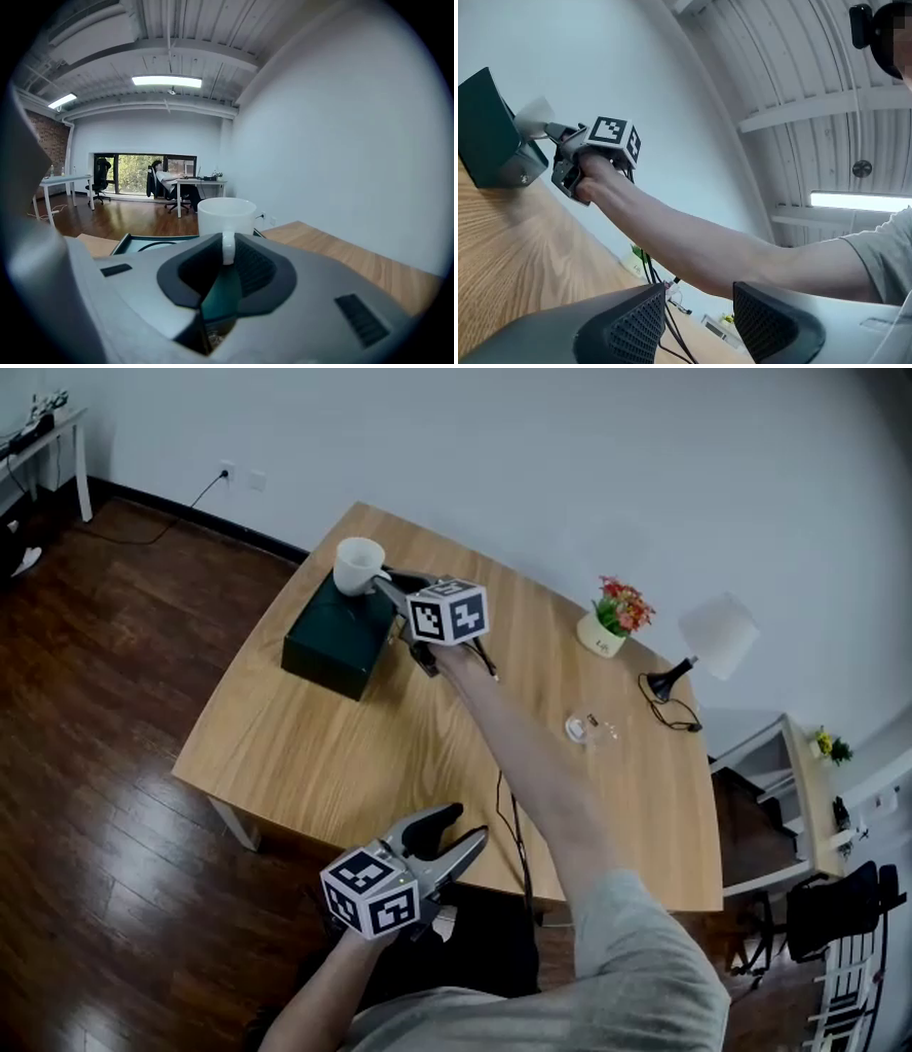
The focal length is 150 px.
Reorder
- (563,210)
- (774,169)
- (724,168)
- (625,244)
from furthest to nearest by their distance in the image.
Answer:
(774,169) → (724,168) → (625,244) → (563,210)

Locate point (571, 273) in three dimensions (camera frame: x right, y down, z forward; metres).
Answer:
(-0.165, 0.124, 0.173)

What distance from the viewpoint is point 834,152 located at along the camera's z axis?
4.805 ft

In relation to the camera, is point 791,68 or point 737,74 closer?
point 791,68

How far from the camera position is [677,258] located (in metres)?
0.163

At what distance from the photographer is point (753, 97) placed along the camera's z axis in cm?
185.3

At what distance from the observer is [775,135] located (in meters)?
1.932

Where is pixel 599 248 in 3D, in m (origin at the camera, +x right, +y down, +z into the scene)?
(-0.325, 0.239, 0.511)

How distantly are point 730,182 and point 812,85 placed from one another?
5.016 ft

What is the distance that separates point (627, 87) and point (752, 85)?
4.878 feet

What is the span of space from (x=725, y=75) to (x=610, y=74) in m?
1.402

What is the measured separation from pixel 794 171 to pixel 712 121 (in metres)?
1.413

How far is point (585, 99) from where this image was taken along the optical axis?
1.098 meters

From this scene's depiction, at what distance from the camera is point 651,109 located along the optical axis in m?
1.420

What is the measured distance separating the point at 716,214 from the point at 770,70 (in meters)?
1.855

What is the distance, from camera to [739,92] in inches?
76.08

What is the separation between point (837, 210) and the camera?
5.699 feet

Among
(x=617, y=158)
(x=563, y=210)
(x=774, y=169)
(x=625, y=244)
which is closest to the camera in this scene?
(x=617, y=158)

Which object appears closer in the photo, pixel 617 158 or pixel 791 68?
pixel 617 158

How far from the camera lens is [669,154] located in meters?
1.513

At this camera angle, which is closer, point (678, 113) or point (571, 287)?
point (571, 287)

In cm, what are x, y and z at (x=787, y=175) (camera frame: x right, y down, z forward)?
(157.6, -13.6, 213.2)

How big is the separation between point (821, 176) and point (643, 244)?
250.8 centimetres
